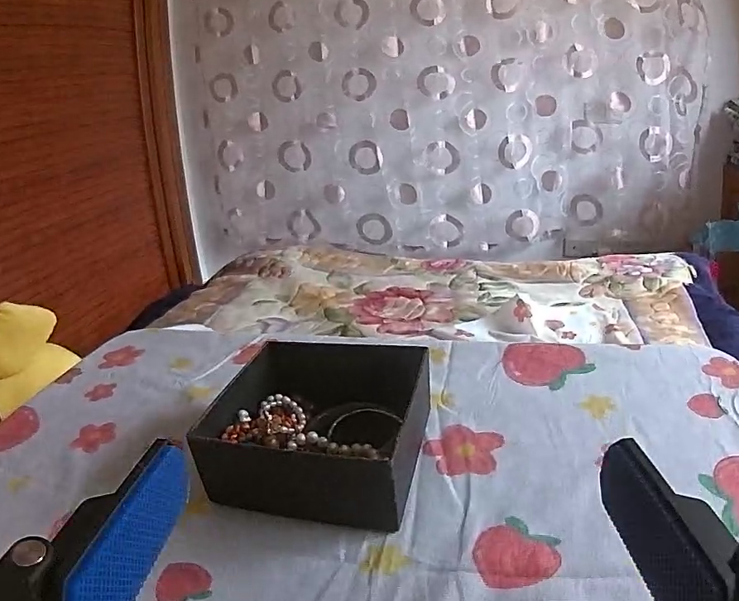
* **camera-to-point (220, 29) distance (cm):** 204
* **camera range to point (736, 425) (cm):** 30
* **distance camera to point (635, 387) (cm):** 37
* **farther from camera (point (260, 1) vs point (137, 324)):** point (260, 1)
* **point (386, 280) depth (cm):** 141
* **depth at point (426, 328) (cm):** 112
